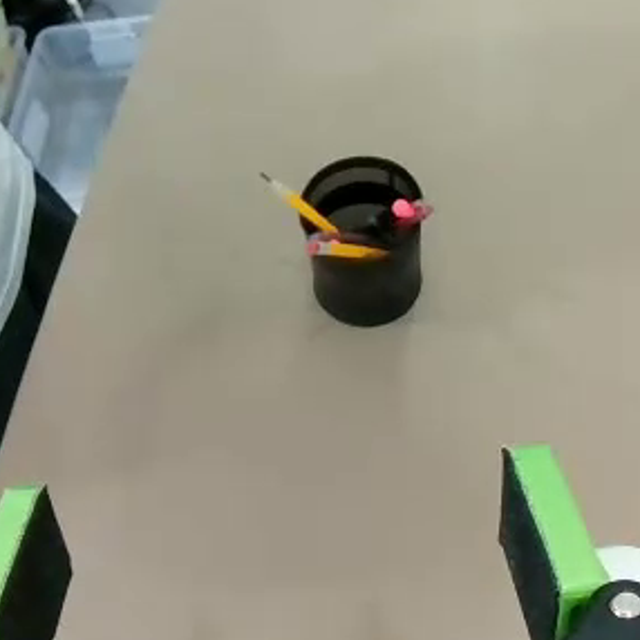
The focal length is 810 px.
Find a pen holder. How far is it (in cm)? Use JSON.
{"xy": [361, 289], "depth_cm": 55.2}
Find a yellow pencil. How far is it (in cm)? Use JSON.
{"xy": [296, 200], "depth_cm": 53.4}
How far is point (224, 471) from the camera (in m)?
0.553
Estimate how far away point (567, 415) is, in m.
0.536
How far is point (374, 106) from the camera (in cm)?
69.9
